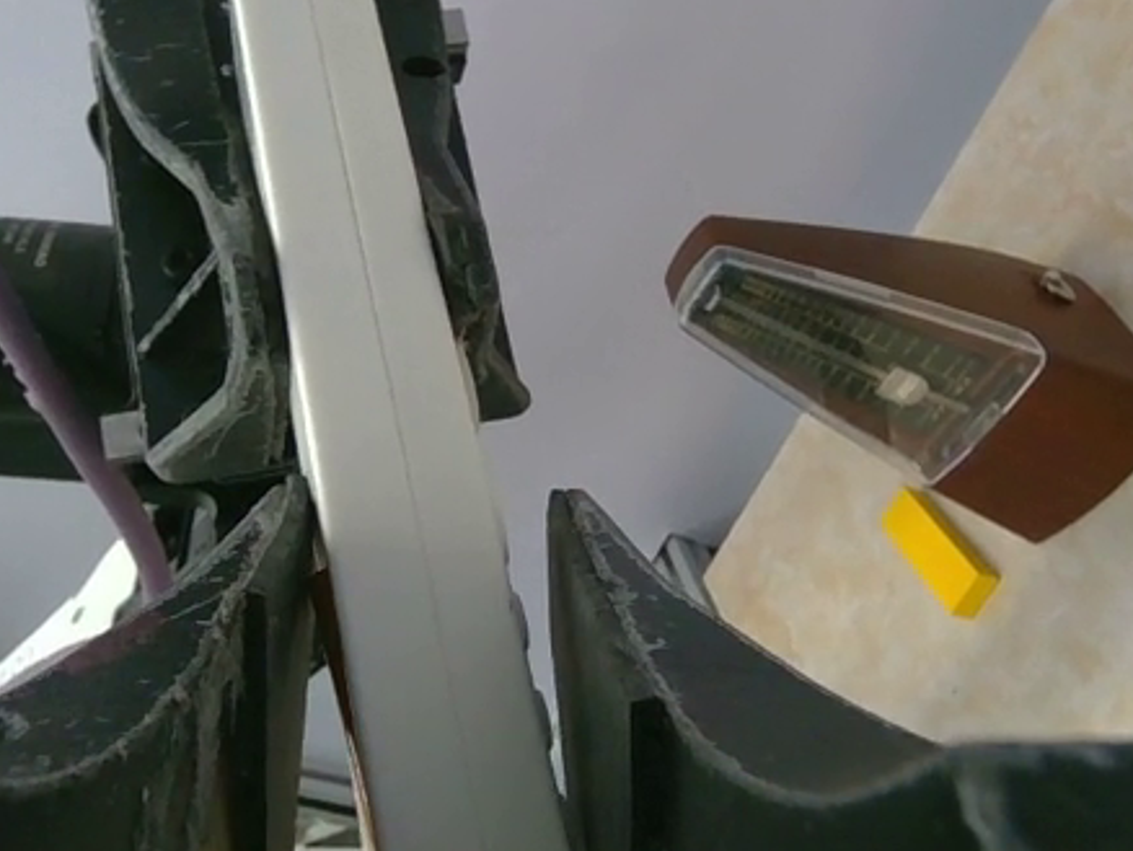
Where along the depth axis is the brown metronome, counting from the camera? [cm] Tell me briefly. Approximately 44.7 centimeters.
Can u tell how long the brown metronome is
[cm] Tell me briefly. 19.0 centimeters end to end.
